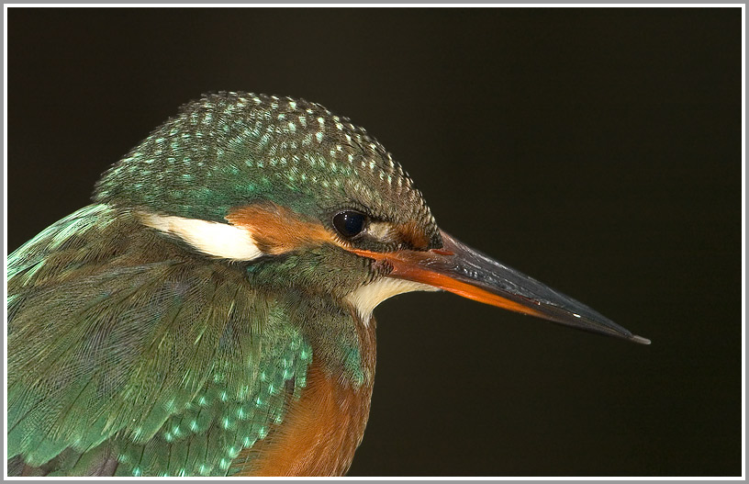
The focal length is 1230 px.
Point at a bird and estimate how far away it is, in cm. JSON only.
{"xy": [231, 298], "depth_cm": 18.6}
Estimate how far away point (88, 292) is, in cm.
18.3
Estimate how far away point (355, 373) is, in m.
0.200
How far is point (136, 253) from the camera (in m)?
0.188
